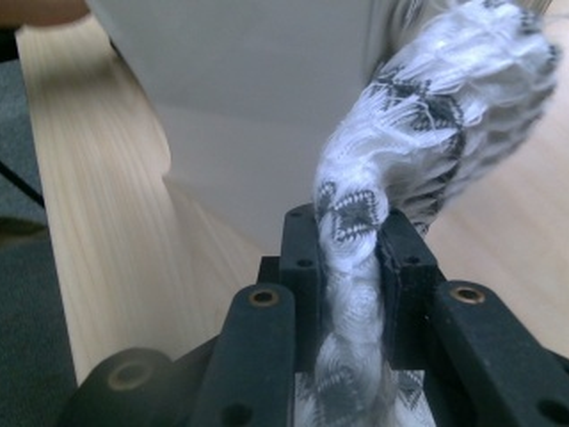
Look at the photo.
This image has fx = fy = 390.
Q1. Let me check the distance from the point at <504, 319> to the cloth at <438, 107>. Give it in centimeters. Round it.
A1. Approx. 5 centimeters

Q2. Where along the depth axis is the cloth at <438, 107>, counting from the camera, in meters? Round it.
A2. Approx. 0.08 meters

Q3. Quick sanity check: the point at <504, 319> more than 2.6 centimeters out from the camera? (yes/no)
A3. Yes

